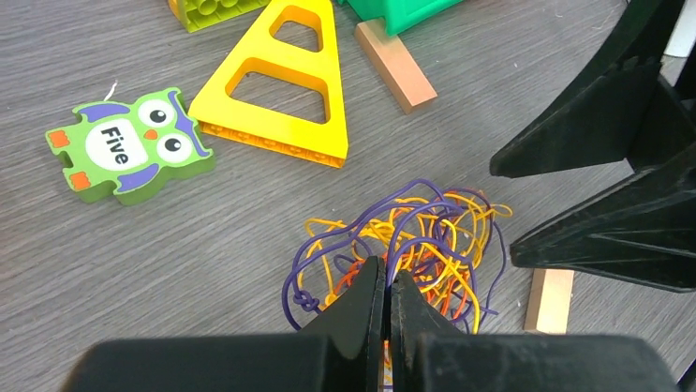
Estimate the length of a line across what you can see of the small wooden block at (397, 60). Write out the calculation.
Real span: about 2.8 cm
Opposite edges: (379, 73), (409, 53)
Span in the image = sqrt((409 - 379)^2 + (73 - 53)^2) = 36 px
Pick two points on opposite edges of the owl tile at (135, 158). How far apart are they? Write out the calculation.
Real span: about 5.5 cm
Opposite edges: (109, 101), (152, 195)
Span in the image = sqrt((152 - 109)^2 + (195 - 101)^2) = 103 px
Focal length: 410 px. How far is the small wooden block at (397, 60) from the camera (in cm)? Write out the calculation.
Depth = focal length * real span / span in the image = 410 * 2.8 / 36 = 31.9 cm
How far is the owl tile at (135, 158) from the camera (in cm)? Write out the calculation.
Depth = focal length * real span / span in the image = 410 * 5.5 / 103 = 21.9 cm
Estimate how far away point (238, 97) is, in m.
0.261
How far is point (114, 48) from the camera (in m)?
0.244
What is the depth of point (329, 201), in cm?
26.3
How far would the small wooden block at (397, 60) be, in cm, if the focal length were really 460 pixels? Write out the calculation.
Depth = focal length * real span / span in the image = 460 * 2.8 / 36 = 35.8 cm
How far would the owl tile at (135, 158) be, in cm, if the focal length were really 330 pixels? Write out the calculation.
Depth = focal length * real span / span in the image = 330 * 5.5 / 103 = 17.6 cm
